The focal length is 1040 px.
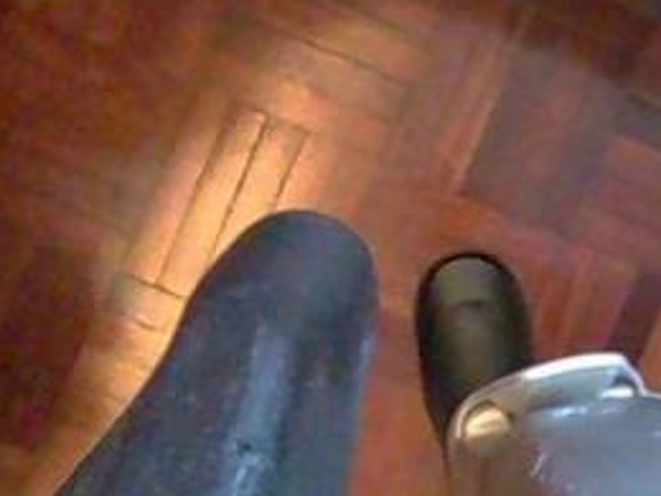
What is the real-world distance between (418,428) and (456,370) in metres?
0.074

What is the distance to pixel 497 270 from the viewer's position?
648mm

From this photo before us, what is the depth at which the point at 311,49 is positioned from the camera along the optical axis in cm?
65.3

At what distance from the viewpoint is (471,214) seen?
65.4cm

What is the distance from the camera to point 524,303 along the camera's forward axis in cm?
65.1

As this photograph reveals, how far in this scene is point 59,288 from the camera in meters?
0.676

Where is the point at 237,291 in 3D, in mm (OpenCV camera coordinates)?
(-7, 3, 84)

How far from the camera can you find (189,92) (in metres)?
0.661

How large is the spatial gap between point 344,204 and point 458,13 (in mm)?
141

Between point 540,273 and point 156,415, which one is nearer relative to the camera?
point 156,415

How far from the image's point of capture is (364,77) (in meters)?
0.651

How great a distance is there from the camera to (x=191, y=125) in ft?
2.171

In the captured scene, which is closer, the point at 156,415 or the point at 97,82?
the point at 156,415

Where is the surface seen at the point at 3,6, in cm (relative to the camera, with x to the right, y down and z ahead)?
(-19.5, -14.8, 66.6)

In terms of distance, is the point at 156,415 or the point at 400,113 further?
the point at 400,113

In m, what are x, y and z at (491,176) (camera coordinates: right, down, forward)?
(0.103, -0.046, 0.651)

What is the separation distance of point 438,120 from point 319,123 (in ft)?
0.245

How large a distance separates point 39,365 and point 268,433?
0.637 meters

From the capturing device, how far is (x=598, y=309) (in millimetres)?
651

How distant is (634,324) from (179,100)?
12.63 inches

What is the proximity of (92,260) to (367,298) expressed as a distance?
59.6 centimetres
